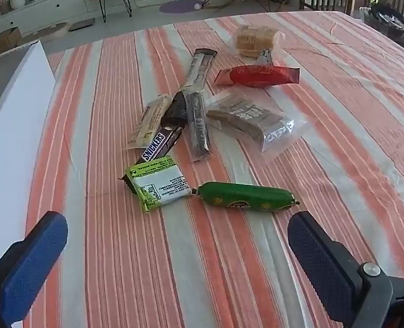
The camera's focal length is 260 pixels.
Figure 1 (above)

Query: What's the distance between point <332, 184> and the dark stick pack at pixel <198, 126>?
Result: Around 6.8 in.
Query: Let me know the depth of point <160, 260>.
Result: 8.9 in from the camera.
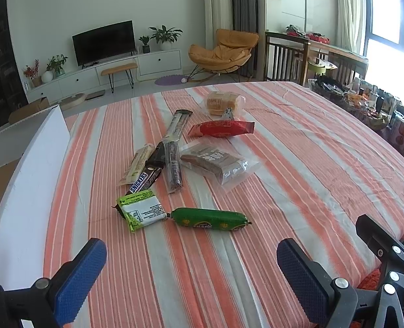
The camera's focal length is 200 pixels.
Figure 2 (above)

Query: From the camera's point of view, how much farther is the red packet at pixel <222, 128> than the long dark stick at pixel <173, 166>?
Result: Just about 3.3 in.
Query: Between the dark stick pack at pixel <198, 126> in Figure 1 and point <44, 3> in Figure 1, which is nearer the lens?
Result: The dark stick pack at pixel <198, 126> in Figure 1 sits closer.
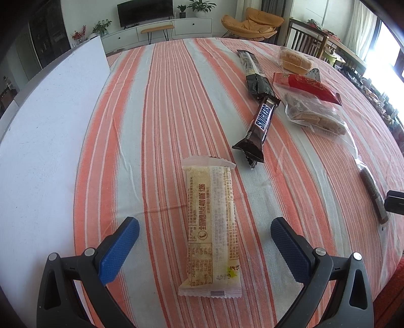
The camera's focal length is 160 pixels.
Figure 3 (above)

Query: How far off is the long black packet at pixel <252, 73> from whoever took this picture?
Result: 7.9 in or so.
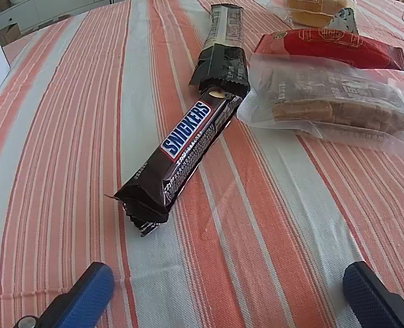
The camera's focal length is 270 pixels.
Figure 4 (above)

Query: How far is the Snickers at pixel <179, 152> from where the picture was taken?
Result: About 5.2 in from the camera.
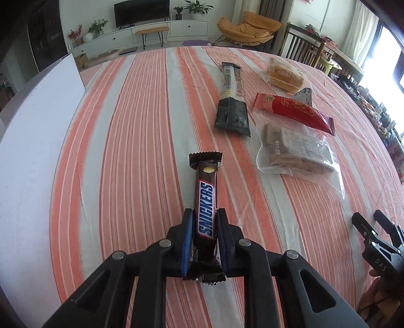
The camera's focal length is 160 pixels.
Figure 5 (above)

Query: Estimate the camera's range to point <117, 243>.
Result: I'd say 4.4 in.
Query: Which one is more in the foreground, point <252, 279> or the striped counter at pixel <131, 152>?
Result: The nearer one is point <252, 279>.
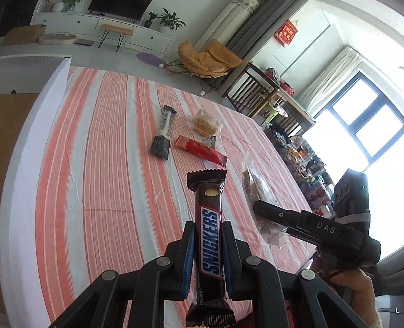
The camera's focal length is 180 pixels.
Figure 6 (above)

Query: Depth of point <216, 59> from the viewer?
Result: About 86.5 in from the camera.
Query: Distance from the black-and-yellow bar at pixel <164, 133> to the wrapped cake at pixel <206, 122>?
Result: ~5.4 in
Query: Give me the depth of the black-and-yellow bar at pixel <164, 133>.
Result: Maybe 16.5 in.
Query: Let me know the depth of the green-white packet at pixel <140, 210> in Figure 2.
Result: Roughly 9.8 in.
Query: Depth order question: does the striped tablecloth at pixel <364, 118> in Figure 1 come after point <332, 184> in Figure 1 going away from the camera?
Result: yes
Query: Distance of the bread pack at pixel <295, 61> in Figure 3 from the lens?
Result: Looks like 8.4 in.
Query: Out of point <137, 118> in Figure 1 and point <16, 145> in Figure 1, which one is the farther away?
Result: Point <137, 118> in Figure 1 is further away.
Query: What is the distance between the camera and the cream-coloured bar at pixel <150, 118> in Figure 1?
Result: It's about 12.9 in away.
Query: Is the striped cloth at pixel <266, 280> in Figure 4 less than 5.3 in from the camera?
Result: yes
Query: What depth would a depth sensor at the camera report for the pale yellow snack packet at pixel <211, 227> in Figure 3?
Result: The pale yellow snack packet at pixel <211, 227> in Figure 3 sits about 3.8 in away.
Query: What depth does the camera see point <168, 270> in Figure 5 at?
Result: That's 2.4 in.
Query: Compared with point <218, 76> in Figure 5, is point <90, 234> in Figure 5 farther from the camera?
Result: no
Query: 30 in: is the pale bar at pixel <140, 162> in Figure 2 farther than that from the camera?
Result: no
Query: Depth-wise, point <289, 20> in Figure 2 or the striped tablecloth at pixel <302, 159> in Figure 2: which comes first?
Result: It's the striped tablecloth at pixel <302, 159> in Figure 2.
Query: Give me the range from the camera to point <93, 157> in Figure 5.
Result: Looks like 5.9 in.
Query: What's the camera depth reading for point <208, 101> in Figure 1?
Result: Approximately 14.3 in.
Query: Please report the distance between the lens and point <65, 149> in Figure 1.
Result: Point <65, 149> in Figure 1 sits about 12.9 in away.
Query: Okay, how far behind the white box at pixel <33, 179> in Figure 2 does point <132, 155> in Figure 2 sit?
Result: Depth difference is 5.8 in.
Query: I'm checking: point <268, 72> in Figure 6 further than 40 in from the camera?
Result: yes
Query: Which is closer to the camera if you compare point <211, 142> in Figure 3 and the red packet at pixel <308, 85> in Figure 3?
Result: Point <211, 142> in Figure 3 is nearer.
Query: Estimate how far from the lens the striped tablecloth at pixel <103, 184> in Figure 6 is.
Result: 10.6 in or so.
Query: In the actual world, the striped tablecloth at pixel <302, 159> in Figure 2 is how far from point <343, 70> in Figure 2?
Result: I'd say 123.6 in.
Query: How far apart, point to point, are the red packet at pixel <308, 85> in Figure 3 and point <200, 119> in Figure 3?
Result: Looks like 7.8 in.
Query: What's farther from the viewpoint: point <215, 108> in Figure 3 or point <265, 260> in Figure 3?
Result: Point <215, 108> in Figure 3 is more distant.
